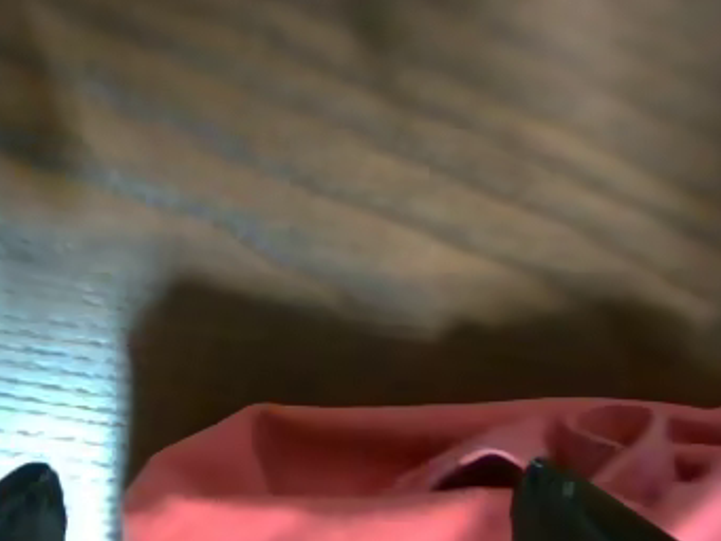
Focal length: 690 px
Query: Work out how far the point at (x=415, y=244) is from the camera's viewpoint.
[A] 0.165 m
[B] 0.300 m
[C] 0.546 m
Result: [A] 0.165 m
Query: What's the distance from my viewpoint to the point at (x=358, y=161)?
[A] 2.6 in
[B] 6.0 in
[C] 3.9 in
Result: [B] 6.0 in
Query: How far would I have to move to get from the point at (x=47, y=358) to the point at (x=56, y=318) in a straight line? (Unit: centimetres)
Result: 0.9 cm.
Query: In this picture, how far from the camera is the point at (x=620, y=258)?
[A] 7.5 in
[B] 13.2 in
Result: [A] 7.5 in
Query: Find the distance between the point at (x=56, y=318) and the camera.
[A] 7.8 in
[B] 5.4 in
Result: [B] 5.4 in
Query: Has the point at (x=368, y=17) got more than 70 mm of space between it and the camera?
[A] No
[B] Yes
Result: [B] Yes
